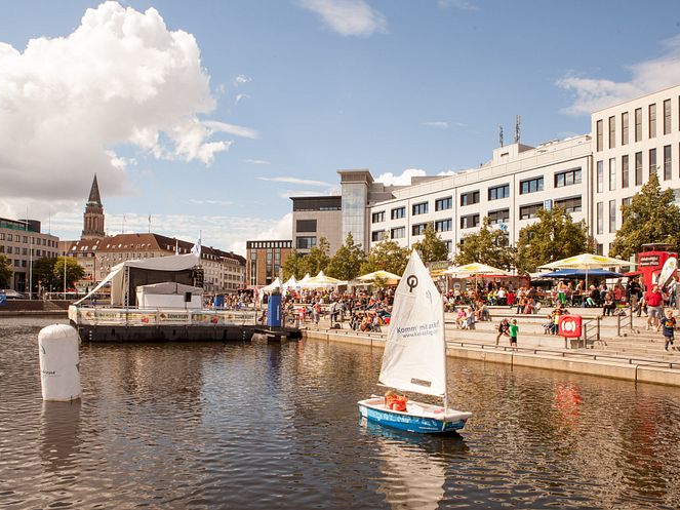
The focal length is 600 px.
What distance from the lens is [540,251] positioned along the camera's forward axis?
5831cm

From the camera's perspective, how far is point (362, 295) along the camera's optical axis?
67.1m

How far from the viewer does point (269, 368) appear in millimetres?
33473

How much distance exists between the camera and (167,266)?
55.1m

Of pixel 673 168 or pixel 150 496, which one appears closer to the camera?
pixel 150 496

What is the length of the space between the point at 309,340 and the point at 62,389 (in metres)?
29.8

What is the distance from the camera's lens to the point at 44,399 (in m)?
22.7

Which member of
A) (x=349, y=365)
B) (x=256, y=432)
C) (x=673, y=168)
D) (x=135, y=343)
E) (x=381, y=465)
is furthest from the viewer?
(x=673, y=168)

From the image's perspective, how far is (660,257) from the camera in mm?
40326

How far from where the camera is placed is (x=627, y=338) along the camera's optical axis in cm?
3347

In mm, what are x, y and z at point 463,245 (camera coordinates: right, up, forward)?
(14885, 1109, 72896)

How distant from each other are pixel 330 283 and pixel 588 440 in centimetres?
4605

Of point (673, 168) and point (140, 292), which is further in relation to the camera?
point (673, 168)

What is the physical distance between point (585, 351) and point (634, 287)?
403 inches

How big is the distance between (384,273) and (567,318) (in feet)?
83.0

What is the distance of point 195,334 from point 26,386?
22.3m

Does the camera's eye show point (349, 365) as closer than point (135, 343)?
Yes

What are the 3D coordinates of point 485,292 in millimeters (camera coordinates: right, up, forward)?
(13190, -3448, 54628)

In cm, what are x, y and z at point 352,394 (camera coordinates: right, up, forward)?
(52, -596, 2560)

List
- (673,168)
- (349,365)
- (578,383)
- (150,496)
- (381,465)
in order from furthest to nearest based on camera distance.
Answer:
(673,168) → (349,365) → (578,383) → (381,465) → (150,496)

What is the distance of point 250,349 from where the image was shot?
44.0 m

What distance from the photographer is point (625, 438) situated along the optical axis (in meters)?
18.8

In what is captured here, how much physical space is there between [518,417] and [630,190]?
5881 centimetres
